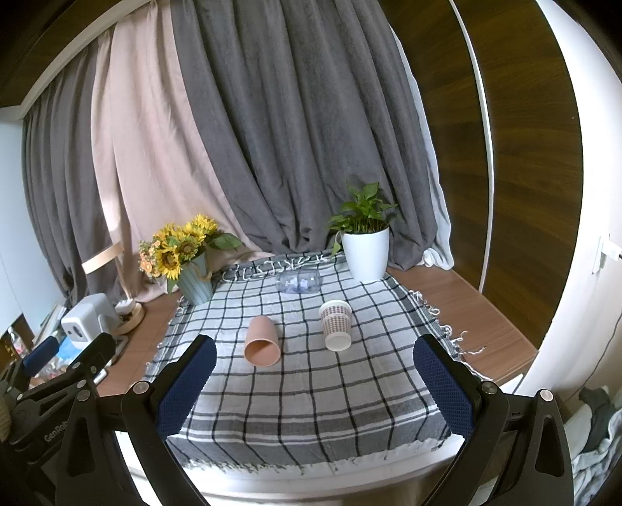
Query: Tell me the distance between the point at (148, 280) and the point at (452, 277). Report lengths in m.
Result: About 1.134 m
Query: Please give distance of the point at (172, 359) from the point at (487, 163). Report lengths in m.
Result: About 0.883 m
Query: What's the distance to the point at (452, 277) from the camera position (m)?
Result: About 0.623 m
